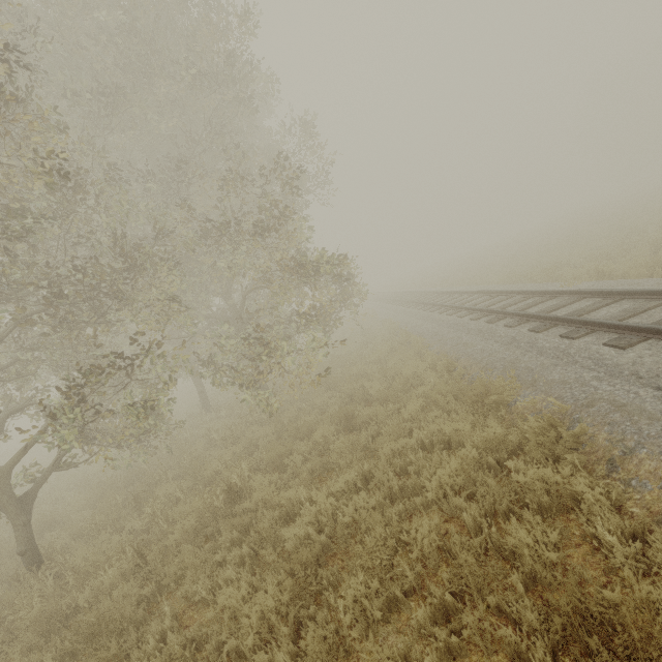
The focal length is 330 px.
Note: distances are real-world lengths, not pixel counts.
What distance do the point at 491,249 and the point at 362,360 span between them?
33.0 meters

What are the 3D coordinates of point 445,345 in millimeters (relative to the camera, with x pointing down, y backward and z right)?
(456, -10062, 3475)

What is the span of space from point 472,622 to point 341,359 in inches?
450

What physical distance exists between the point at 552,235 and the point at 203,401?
29844 millimetres

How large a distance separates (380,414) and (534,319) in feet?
15.5

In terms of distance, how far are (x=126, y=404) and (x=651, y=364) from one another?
8189mm

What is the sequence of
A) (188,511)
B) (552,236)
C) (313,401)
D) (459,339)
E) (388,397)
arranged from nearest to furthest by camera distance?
(188,511), (388,397), (459,339), (313,401), (552,236)

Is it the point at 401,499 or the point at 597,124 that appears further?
the point at 597,124

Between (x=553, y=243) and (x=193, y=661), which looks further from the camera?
(x=553, y=243)

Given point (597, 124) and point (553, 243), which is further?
point (597, 124)

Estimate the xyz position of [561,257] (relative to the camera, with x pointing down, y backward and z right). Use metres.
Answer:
(-3.54, -15.84, 11.02)

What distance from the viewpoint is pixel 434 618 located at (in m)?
3.22

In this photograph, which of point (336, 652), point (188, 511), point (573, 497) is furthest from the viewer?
point (188, 511)

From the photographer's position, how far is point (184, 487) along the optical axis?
7.29 metres

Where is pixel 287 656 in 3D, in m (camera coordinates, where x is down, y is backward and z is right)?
(3.17, -3.22, -0.43)

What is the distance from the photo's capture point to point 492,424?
5223 mm

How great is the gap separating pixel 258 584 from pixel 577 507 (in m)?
3.93

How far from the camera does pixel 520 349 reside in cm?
744

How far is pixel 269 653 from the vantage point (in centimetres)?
335

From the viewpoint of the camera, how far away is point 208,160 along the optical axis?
12734mm

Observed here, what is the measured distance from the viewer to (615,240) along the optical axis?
15344mm

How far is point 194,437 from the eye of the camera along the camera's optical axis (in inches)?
483
